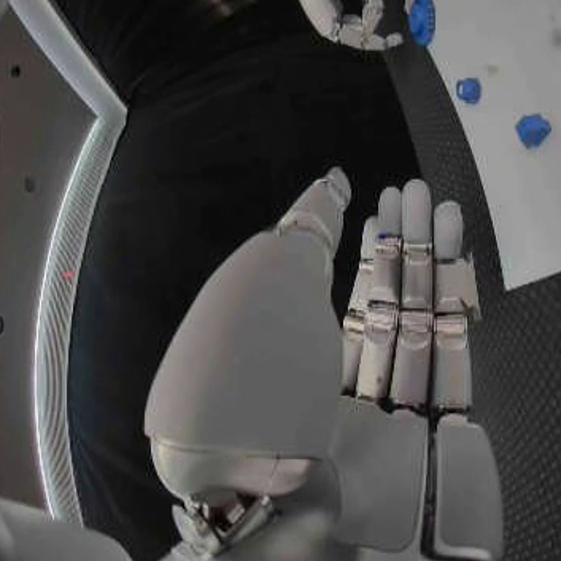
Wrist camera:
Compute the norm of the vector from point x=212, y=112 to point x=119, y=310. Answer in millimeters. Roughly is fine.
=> Somewhere around 880 millimeters.
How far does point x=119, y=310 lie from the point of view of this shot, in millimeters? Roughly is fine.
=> It's 848 millimeters away.
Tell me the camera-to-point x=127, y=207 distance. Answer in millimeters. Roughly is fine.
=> Close to 1018 millimeters.
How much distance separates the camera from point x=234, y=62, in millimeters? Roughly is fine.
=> The camera is 1010 millimeters from point x=234, y=62.
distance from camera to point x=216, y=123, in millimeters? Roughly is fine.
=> I'd say 932 millimeters.
